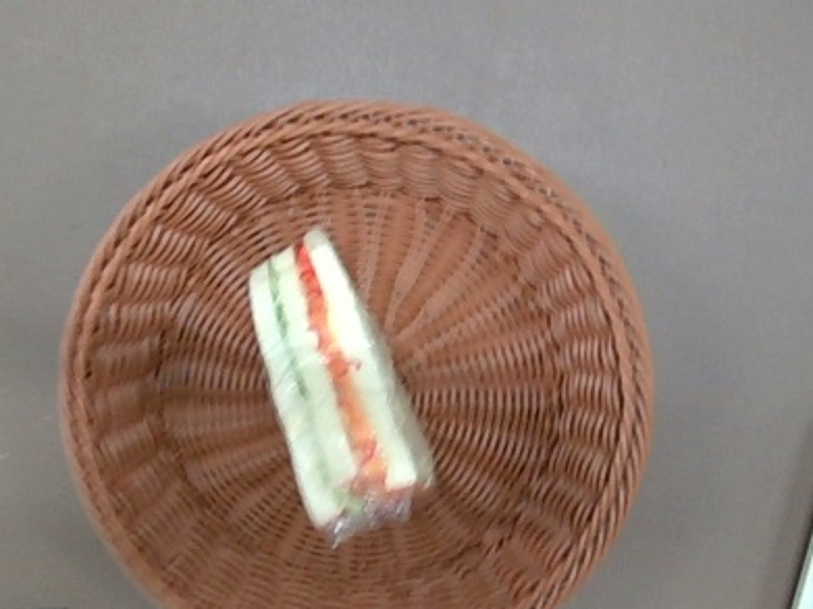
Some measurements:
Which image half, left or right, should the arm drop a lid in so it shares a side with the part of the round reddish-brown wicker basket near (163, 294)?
Left
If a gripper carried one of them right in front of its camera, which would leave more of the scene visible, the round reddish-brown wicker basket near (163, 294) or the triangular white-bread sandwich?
The triangular white-bread sandwich
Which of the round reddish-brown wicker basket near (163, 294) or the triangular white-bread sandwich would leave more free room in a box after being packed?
The triangular white-bread sandwich
